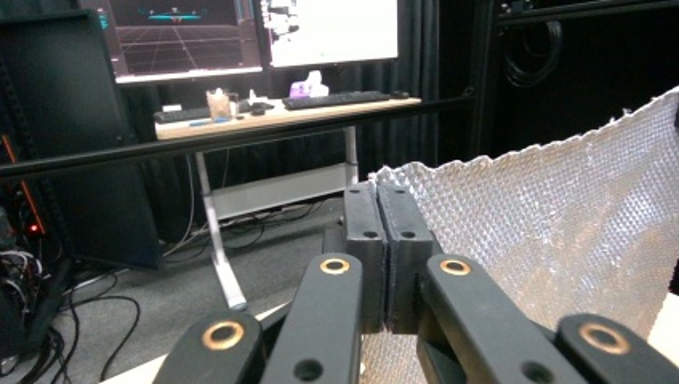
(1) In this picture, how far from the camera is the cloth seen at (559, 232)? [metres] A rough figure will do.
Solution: Roughly 0.2 m.
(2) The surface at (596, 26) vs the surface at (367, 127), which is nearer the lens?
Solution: The surface at (596, 26).
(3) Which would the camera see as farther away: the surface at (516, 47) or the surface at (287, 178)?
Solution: The surface at (287, 178).
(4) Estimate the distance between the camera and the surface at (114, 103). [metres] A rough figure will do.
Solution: Roughly 1.2 m.
